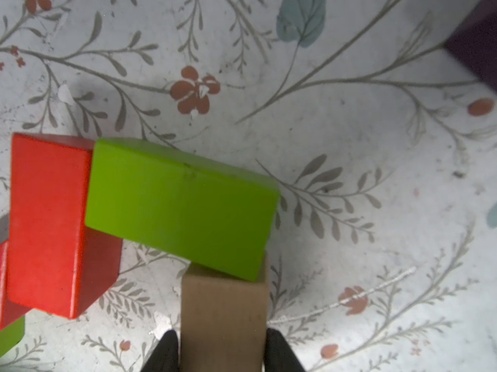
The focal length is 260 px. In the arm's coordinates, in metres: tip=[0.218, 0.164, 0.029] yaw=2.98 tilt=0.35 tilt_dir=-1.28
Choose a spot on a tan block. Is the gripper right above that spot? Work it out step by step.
Tan block: at (223, 330)
Where the gripper would land: (226, 344)
Gap right in the picture ~ 0.001 m
Gap up in the picture ~ 0.012 m
Picture right, in the arm's axes = (cos(yaw), sin(yaw)) = (cos(2.98), sin(2.98)) = (-0.987, 0.161)
Picture up, in the arm's axes = (-sin(yaw), cos(yaw)) = (-0.161, -0.987)
Move = gap right * picture right + gap up * picture up = 0.001 * (-0.987, 0.161) + 0.012 * (-0.161, -0.987) = (-0.003, -0.012) m
New position = tip + move = (0.218, 0.164) + (-0.003, -0.012) = (0.215, 0.152) m
Length of the move = sqrt((-0.003)**2 + (-0.012)**2) = 0.012 m
Lined up (within 0.02 m)? 0.012 < 0.02, so yes
